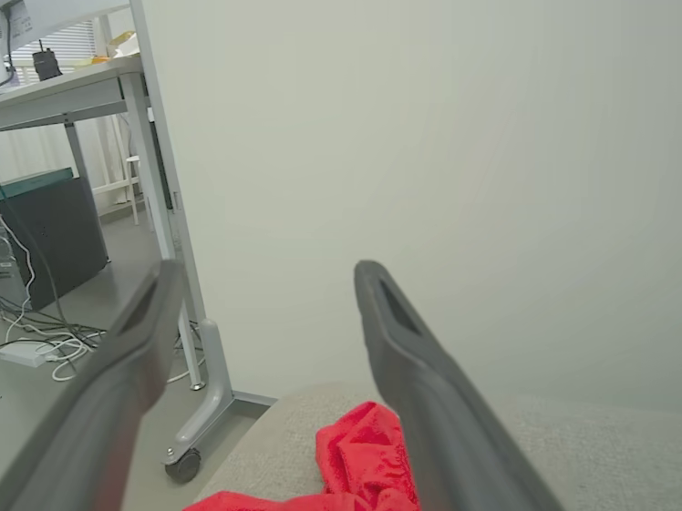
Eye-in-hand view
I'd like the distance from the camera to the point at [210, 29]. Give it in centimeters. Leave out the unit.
66.8
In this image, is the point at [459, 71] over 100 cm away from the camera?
no
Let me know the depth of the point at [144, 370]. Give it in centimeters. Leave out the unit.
7.5
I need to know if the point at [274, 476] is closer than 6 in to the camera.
no
